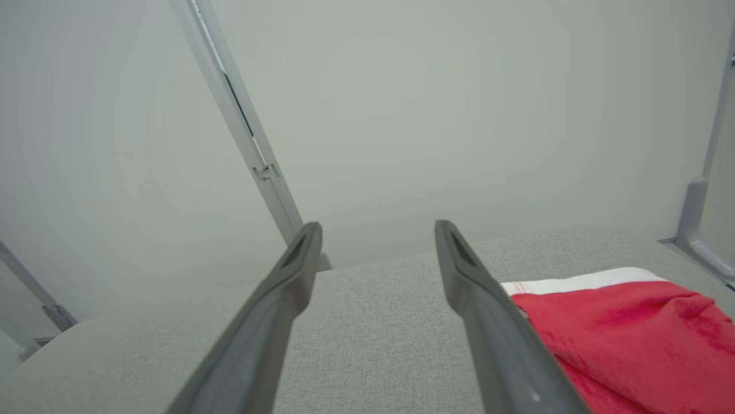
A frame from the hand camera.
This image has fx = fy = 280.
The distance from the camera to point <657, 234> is 68.2 cm.
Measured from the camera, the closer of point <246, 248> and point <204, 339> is point <204, 339>.
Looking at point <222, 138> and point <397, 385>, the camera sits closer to point <397, 385>.
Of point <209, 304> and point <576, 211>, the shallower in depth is point <209, 304>.
